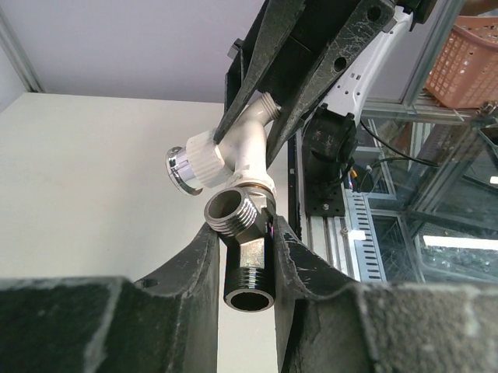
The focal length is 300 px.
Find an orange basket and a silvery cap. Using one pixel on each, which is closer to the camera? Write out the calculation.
Orange basket: at (465, 62), depth: about 69.6 cm
Silvery cap: at (187, 165), depth: about 19.5 cm
Comparison: 19.5 < 69.6
Closer: silvery cap
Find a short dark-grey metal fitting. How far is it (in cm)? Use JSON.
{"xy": [247, 252], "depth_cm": 12.1}
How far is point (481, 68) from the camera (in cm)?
68.8
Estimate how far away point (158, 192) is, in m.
0.575
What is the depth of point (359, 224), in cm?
53.1
